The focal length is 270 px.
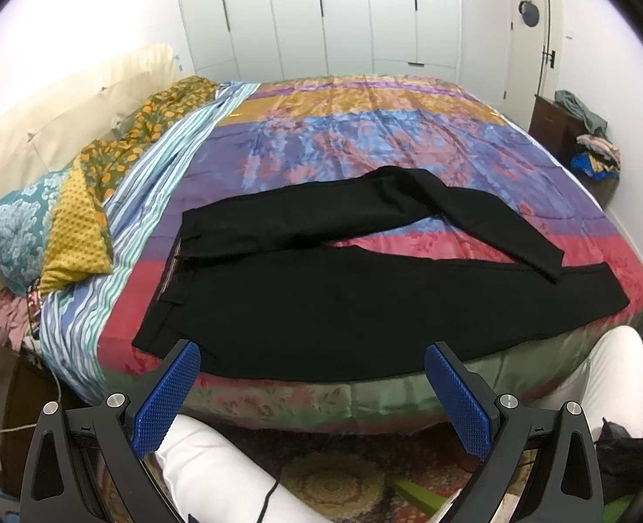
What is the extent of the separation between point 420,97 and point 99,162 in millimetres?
1193

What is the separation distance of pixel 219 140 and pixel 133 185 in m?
0.31

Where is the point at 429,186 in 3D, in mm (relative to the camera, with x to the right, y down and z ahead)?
(199, -139, 458)

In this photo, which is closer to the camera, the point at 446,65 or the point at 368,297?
the point at 368,297

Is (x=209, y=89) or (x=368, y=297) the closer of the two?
(x=368, y=297)

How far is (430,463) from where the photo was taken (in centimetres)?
49.4

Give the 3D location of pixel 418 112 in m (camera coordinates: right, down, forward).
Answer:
(0.347, -0.520, 0.803)

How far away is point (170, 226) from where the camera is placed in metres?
0.50

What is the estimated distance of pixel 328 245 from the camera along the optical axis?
42.9 cm

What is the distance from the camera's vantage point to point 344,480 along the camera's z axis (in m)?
0.49

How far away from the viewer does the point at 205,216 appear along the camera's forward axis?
0.49m

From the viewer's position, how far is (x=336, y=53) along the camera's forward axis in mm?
1642

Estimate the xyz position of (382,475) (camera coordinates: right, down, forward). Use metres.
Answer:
(0.154, 0.518, 0.493)

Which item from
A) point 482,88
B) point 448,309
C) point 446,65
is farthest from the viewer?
point 482,88

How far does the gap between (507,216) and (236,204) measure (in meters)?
0.54

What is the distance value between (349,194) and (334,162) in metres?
0.14

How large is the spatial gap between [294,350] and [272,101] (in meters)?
1.08

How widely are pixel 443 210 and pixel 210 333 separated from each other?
0.42 m

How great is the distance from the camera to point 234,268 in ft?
1.32

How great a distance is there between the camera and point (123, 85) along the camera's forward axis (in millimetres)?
722

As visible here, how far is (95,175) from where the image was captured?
0.48m

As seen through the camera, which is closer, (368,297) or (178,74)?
(368,297)

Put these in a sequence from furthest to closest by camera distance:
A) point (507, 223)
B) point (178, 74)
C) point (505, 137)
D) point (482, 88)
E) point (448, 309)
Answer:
point (482, 88) > point (178, 74) > point (505, 137) > point (507, 223) > point (448, 309)
